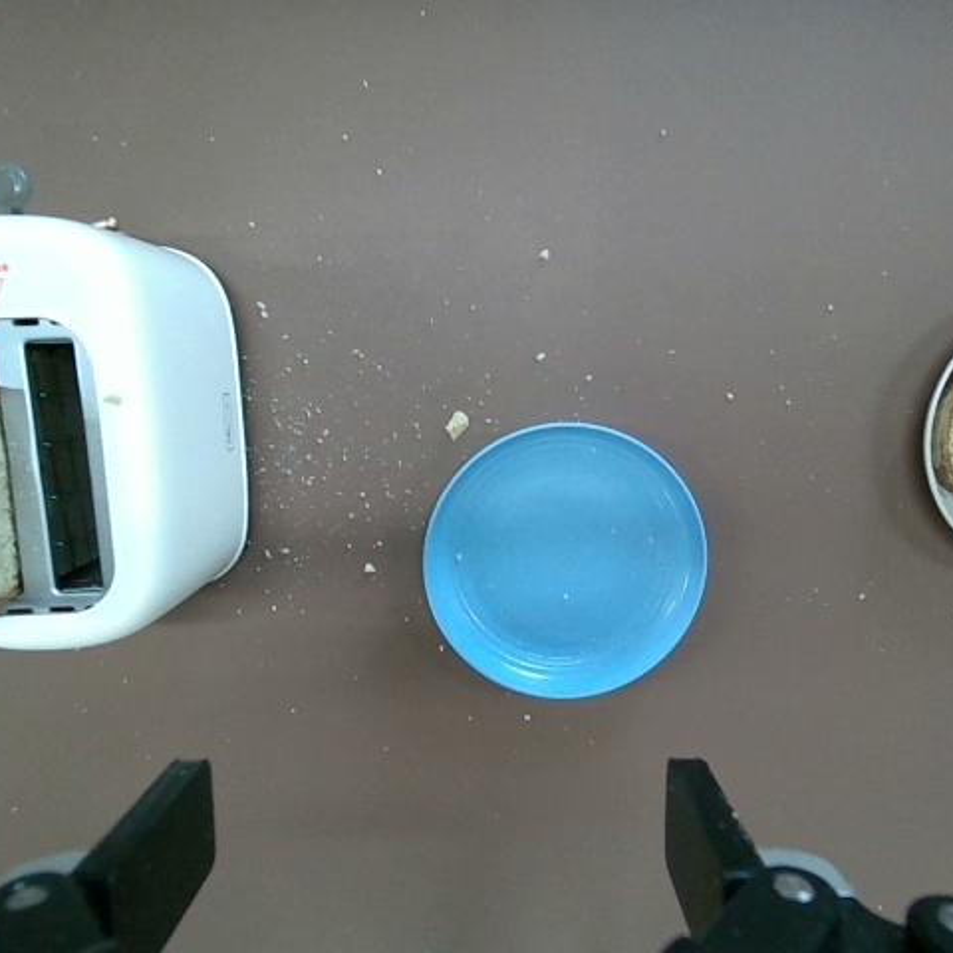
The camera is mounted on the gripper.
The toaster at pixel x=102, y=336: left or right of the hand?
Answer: left
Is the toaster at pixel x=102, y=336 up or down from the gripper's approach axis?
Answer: up
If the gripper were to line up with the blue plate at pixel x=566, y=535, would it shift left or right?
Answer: right
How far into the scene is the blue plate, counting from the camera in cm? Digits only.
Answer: 55.1
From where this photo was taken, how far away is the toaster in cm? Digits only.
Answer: 37.3
